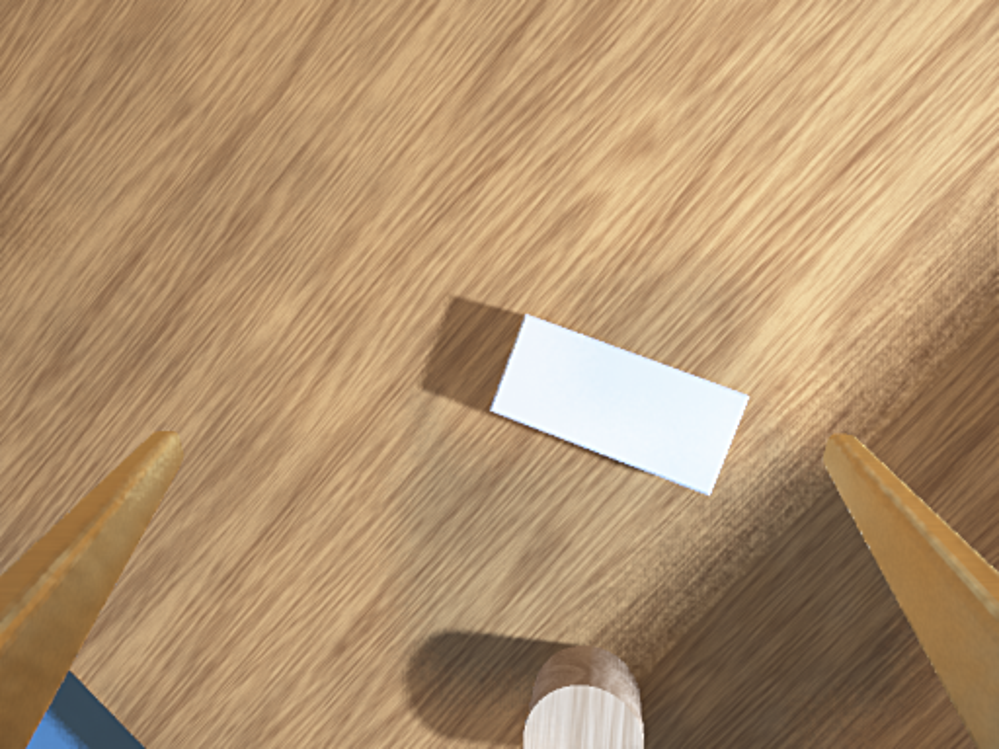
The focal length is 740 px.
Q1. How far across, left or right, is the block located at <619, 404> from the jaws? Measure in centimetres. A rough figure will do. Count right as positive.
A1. +4

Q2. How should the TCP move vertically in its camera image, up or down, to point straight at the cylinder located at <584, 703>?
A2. down

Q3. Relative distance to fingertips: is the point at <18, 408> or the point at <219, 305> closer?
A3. point at <219, 305>

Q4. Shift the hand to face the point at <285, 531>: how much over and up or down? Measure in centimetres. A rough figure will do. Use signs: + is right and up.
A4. [-8, -11]

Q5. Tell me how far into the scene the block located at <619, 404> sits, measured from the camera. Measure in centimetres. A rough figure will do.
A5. 22

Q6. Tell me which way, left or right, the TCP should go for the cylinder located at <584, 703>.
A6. right

